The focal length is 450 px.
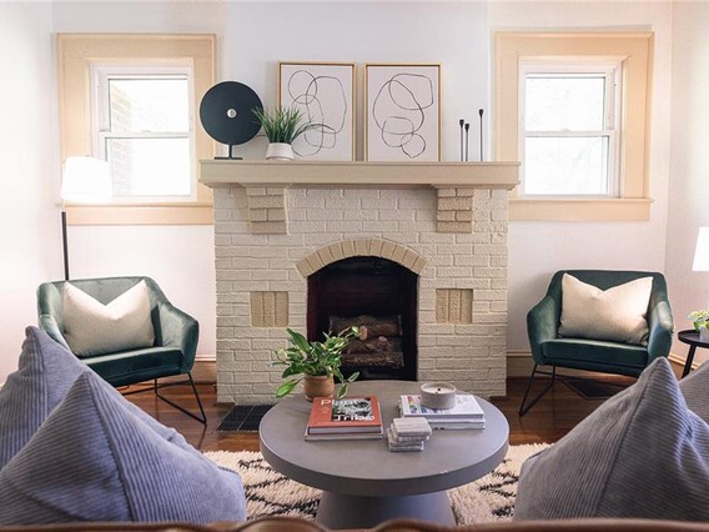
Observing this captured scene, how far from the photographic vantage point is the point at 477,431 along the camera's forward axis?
1520mm

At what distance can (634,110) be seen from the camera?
324cm

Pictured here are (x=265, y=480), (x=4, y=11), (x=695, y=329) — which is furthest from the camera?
(x=4, y=11)

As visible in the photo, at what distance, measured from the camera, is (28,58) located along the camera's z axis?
10.1 feet

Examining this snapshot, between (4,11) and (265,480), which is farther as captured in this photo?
(4,11)

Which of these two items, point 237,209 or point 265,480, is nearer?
point 265,480

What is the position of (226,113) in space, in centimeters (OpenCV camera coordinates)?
(-84, -101, 300)

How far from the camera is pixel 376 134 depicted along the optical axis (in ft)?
10.0

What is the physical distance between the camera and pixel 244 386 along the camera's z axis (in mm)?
2912

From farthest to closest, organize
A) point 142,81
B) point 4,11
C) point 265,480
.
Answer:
1. point 142,81
2. point 4,11
3. point 265,480

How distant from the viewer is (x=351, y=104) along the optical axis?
3062 mm

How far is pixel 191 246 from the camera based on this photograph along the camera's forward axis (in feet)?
10.9

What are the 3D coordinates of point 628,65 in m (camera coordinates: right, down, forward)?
(2.00, -1.46, 3.23)

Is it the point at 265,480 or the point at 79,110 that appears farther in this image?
the point at 79,110

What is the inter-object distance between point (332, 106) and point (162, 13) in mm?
1443

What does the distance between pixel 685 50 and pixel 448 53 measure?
1.68 meters

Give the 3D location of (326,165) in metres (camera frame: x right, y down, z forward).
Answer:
(-0.17, -0.62, 2.77)

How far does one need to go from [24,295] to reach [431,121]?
9.68 feet

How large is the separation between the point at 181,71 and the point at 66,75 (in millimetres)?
799

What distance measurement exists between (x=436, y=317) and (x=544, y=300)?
0.72 metres

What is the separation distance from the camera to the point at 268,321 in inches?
116

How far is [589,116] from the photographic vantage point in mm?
3360

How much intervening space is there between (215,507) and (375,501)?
0.83m
